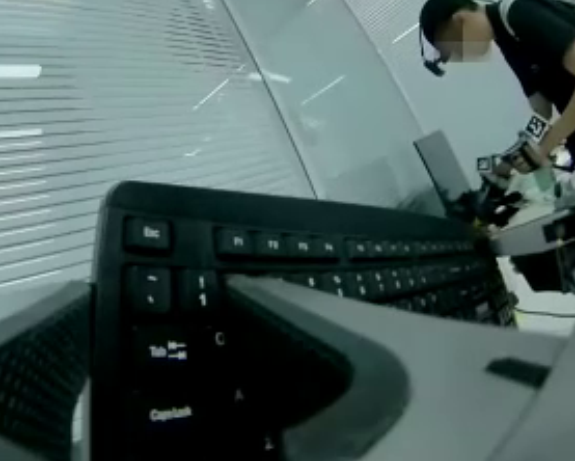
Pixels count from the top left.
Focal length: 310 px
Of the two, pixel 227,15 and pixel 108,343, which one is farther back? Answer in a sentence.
Pixel 227,15 is the more distant one.

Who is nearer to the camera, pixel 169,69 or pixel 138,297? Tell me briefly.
Should be pixel 138,297.

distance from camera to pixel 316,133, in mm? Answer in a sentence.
It's about 902 mm away.

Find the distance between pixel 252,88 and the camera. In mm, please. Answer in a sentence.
I'd say 756 mm.

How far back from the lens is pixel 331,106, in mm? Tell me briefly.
About 1027 mm.

